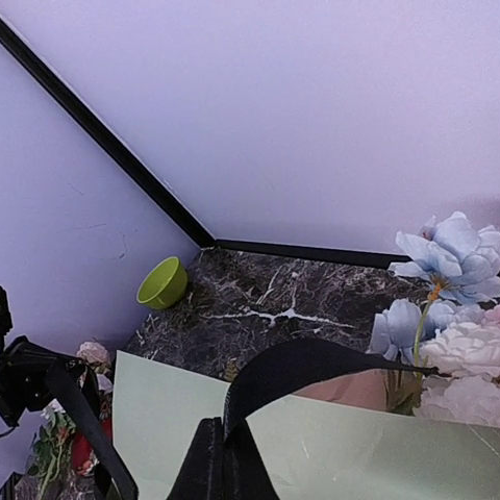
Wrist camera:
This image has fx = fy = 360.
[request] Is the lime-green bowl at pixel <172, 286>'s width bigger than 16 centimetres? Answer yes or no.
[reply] No
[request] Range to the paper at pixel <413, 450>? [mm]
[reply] Approx. 120 millimetres
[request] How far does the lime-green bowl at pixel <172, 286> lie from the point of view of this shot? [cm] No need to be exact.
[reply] Approx. 64 centimetres
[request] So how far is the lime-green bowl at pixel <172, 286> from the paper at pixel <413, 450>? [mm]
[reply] Approx. 552 millimetres
